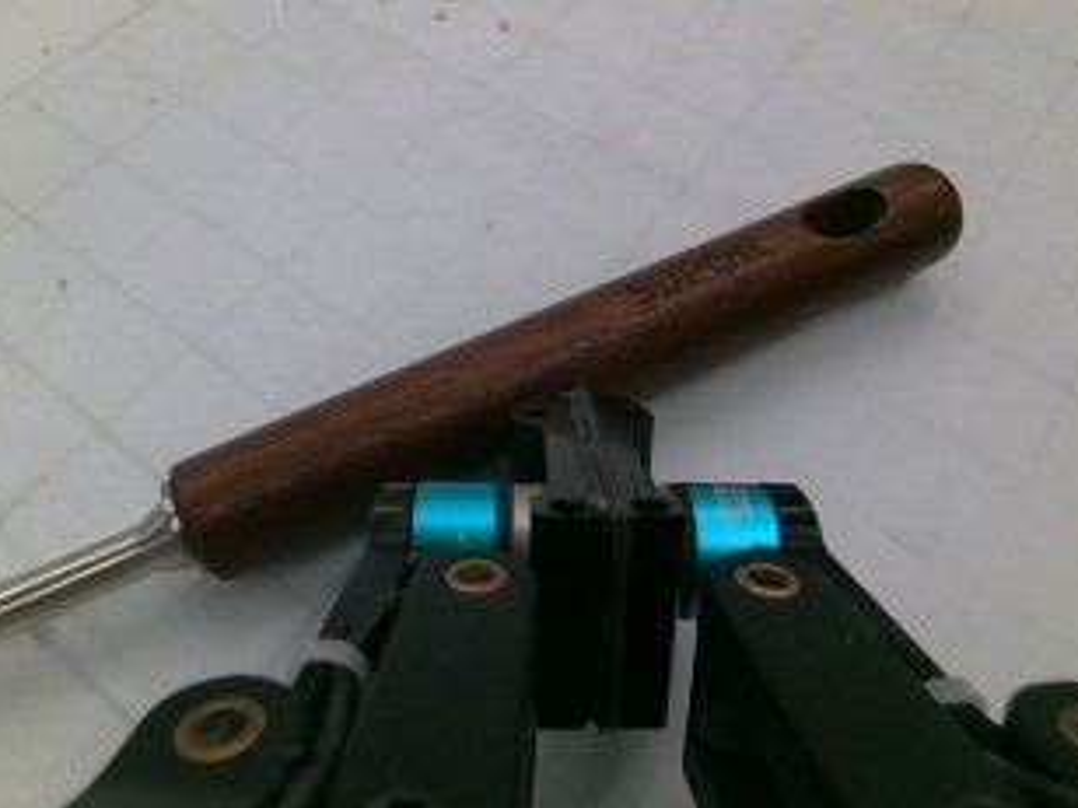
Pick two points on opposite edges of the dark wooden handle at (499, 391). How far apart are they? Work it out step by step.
Actual span ≈ 12.8 cm
Edges: (184, 527), (956, 196)
Span in the image = √((956 − 184)² + (527 − 196)²) = 840 px
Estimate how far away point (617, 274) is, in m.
0.132
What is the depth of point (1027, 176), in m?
0.142
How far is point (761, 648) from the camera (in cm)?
6.0
